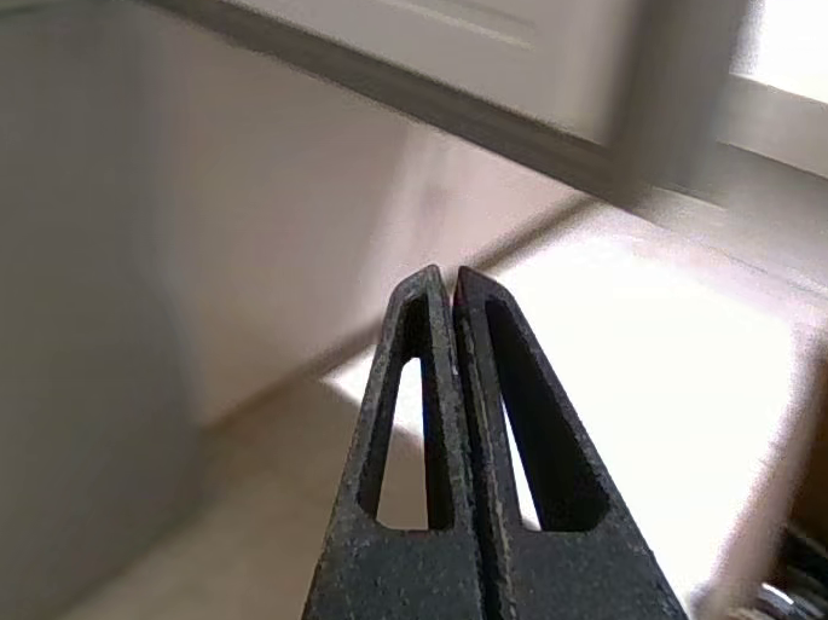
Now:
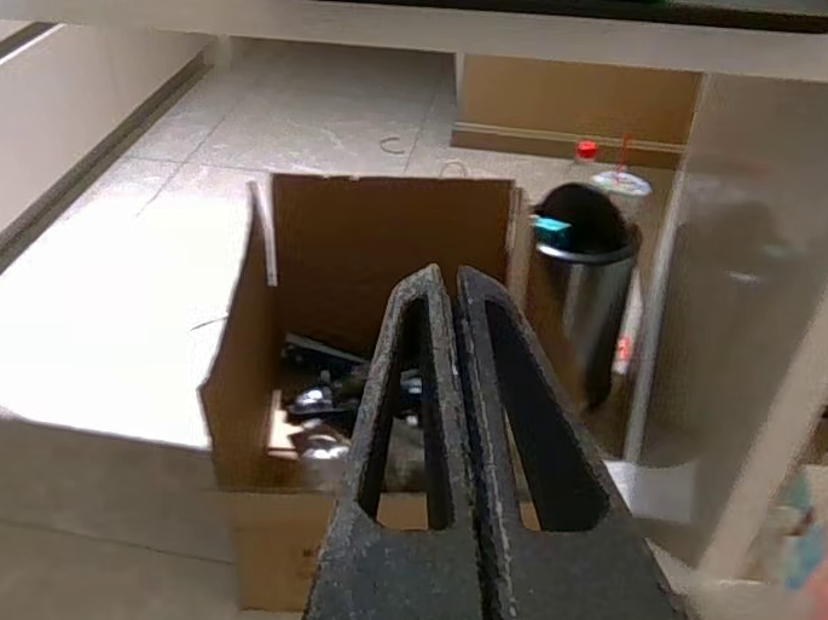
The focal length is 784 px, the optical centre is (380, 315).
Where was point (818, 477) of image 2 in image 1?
out of view
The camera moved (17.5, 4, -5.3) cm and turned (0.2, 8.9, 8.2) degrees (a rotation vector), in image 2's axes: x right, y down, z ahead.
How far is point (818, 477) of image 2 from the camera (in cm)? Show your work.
Match in image 1: out of view, so can't triangulate
Estimated depth ≈ 88.3 cm
